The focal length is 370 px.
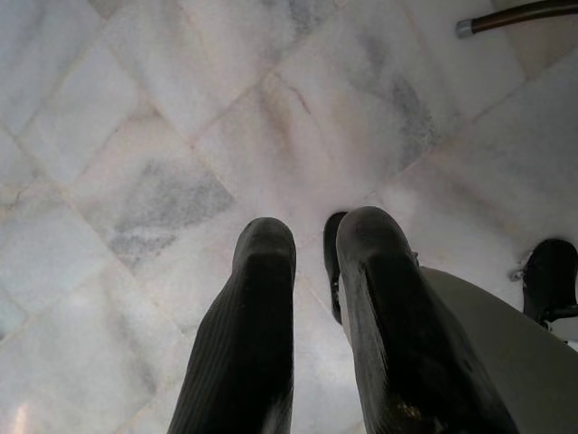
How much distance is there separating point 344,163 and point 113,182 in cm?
42.3

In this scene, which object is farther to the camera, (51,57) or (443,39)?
(51,57)

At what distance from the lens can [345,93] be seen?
0.613 m

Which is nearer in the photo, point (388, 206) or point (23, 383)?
point (388, 206)

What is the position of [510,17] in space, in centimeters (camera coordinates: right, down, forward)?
(32.9, -30.2, 54.4)

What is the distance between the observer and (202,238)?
2.155 feet

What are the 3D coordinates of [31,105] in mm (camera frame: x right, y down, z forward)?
(-491, -211, 679)

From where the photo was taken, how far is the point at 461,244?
0.609 meters

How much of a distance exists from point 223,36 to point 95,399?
0.723 metres

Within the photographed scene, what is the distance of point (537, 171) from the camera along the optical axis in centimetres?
58.7

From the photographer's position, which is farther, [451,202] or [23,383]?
[23,383]

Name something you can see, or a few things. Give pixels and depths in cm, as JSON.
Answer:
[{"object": "pale tiled floor", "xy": [135, 136], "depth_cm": 65.9}]

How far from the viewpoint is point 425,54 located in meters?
0.596

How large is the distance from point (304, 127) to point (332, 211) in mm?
150

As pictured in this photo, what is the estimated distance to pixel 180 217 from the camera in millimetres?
660

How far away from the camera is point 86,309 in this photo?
2.284ft

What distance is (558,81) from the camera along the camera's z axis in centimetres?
57.6

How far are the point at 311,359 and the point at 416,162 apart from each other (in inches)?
15.26
